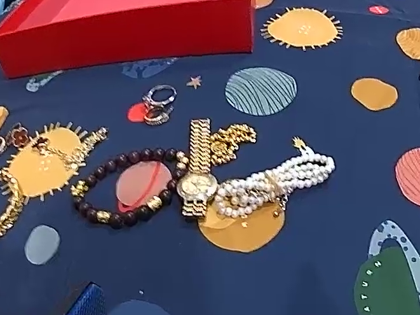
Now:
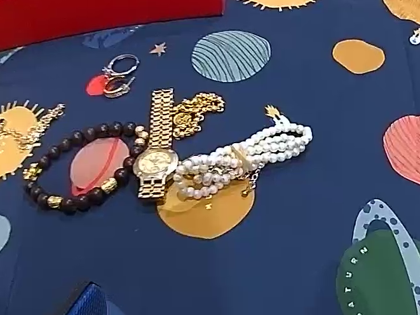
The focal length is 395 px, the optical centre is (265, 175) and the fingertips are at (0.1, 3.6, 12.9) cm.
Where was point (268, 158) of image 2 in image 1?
[296, 184]
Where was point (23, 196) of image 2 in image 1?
[72, 210]
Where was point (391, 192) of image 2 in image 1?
[401, 215]
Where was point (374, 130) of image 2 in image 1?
[387, 161]
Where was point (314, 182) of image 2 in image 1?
[335, 205]
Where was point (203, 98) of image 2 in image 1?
[236, 129]
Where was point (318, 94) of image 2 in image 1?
[338, 128]
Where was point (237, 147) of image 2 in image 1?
[270, 173]
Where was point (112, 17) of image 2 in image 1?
[148, 49]
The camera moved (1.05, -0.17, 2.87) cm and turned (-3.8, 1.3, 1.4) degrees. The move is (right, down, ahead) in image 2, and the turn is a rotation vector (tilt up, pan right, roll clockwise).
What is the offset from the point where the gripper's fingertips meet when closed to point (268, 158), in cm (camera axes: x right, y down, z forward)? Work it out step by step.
In image 1: (296, 184)
Lens distortion: small
Corrected for the turn = (296, 184) rotated by (3.8, -1.3, -1.4) degrees = (287, 157)
Parallax in x = 287 - 268 = 19 px
Pixels from centre = 287 - 265 = 22 px
Depth = (focal length * move right - pixels from centre * move ahead) / parallax = (395 * 1.05 - 22 * 2.87) / 19 = (414.75 - 63.14) / 19 = 351.61 / 19 = 18.5 cm
Right of the camera = (x - centre x) * depth / focal length = (268 - 265) * 18.5 / 395 = 0.1 cm
Down from the camera = (y - centre y) * depth / focal length = (158 - 175) * 18.5 / 395 = -0.8 cm
Offset = (right, down, depth) - fingertips = (0.1, -0.8, 18.5) - (0.1, 3.6, 12.9) = (0.0, -4.4, 5.6) cm
Between the fingers? no
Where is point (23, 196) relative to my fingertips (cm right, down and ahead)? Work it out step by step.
In image 1: (72, 210)
Lens distortion: too large to triangulate
Depth by eye ≈ 18.6 cm
Right of the camera ≈ -13.1 cm
Down from the camera ≈ 1.1 cm
Offset = (right, down, depth) - fingertips = (-13.1, 1.1, 18.6) - (0.1, 3.6, 12.9) = (-13.2, -2.5, 5.7) cm
Between the fingers? no
